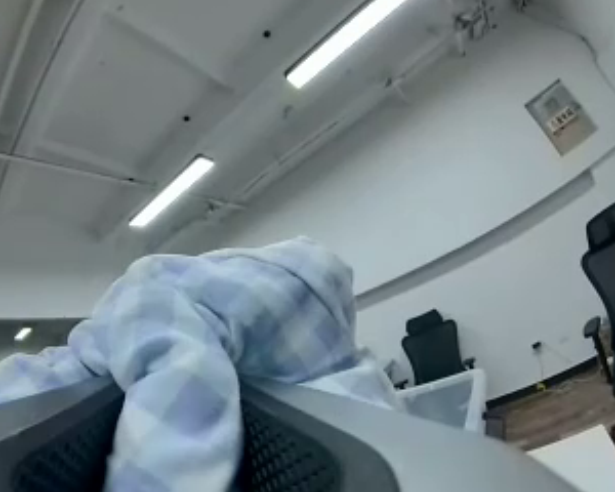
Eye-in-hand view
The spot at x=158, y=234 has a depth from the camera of 434 centimetres.
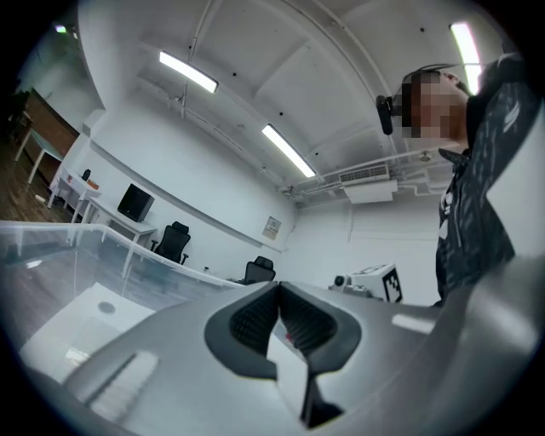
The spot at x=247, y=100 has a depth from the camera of 167 centimetres.
